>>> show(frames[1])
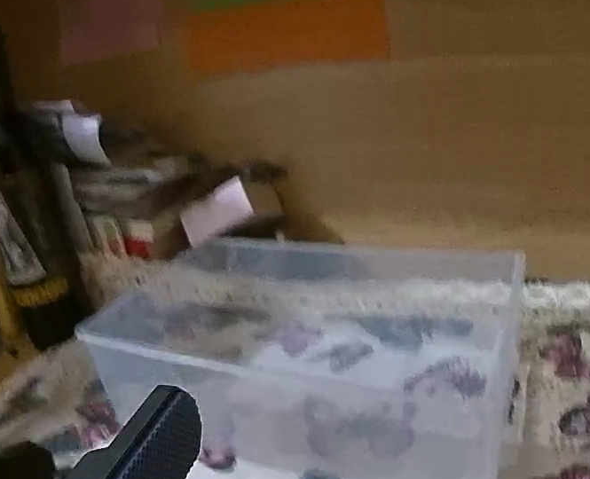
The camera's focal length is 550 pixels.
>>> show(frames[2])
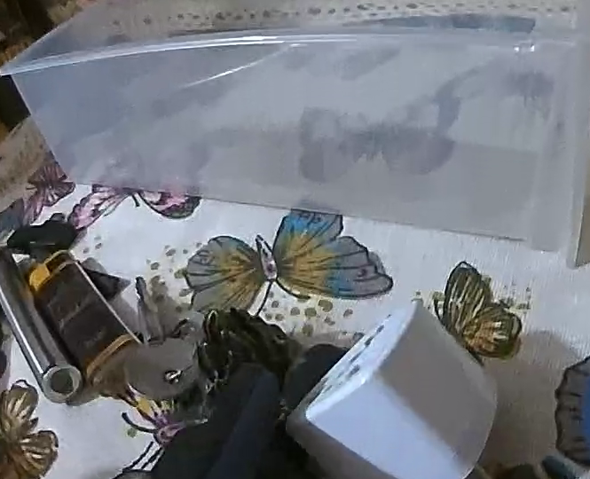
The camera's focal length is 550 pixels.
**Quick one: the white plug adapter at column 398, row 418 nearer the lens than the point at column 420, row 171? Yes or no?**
yes

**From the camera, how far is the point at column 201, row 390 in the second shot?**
Its depth is about 15.9 cm.

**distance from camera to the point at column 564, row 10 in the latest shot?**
The point at column 564, row 10 in the latest shot sits about 27.6 cm away.

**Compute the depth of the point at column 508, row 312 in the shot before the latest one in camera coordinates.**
It's 27.9 cm away.

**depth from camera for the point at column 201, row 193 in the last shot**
About 23.1 cm from the camera.

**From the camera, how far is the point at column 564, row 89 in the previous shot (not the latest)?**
The camera is 40.7 cm from the point at column 564, row 89 in the previous shot (not the latest).

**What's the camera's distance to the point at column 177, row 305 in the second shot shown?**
About 19.3 cm from the camera.

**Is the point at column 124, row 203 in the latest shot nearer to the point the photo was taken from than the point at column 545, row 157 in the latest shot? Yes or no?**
no

